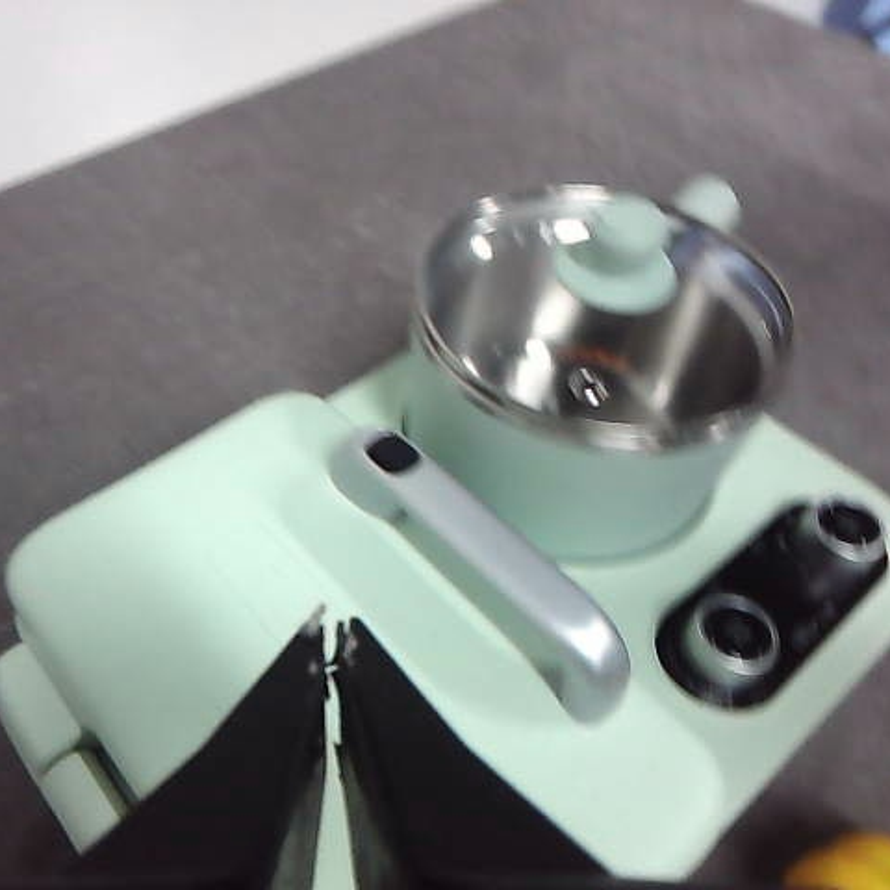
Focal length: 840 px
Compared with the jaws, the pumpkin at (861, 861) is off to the right.
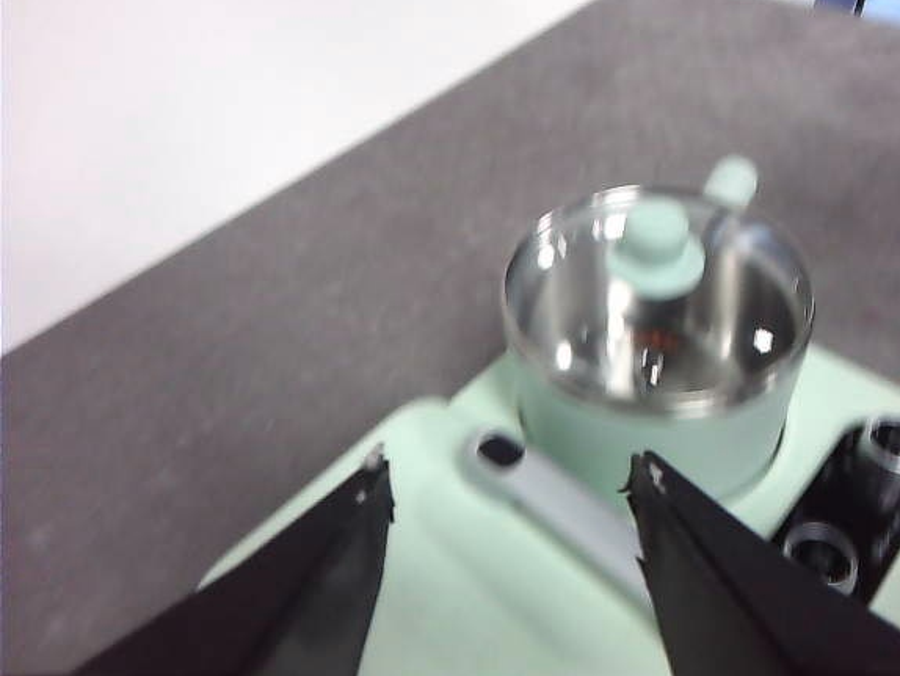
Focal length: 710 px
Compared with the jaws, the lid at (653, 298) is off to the right.
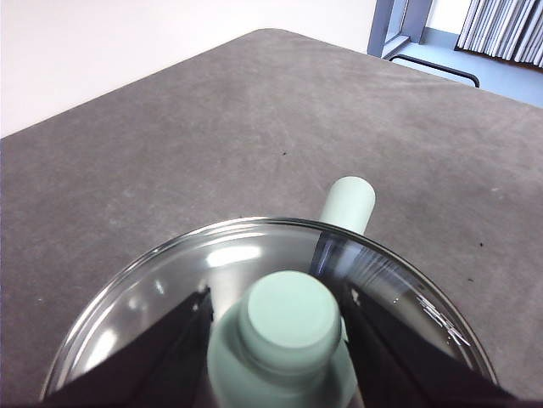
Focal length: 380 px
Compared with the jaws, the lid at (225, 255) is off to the left.
